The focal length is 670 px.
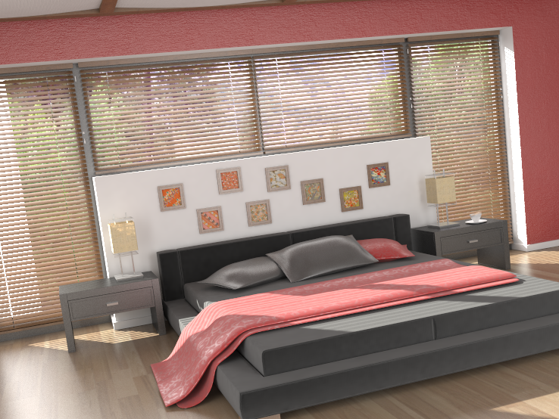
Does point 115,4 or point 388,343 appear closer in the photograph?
point 388,343

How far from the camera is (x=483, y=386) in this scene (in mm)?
3229

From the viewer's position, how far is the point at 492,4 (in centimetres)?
622

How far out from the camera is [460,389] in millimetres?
3223

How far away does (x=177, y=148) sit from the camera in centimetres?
562

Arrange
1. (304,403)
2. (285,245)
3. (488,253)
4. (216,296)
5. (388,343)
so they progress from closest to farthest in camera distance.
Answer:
(304,403)
(388,343)
(216,296)
(285,245)
(488,253)

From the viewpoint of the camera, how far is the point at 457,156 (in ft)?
21.0

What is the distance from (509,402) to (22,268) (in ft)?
12.4

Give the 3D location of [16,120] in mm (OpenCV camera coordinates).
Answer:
(-2052, -693, 5213)

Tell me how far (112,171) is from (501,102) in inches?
146

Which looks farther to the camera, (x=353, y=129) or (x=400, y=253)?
(x=353, y=129)

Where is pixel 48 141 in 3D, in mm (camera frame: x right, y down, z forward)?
(-1827, -542, 5296)

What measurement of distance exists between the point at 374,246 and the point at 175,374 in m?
2.03

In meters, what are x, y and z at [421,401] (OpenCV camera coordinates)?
(0.66, 0.90, 3.13)

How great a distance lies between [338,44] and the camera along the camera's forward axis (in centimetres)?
594

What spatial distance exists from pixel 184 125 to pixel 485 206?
9.89 ft

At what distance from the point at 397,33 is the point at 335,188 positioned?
1.48m

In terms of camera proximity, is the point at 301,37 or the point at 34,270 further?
the point at 301,37

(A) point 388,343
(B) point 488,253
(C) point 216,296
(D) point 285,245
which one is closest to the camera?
(A) point 388,343

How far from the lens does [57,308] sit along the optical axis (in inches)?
209

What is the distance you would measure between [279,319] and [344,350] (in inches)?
17.0

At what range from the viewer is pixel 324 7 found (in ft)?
18.8

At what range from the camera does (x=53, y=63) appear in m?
5.16
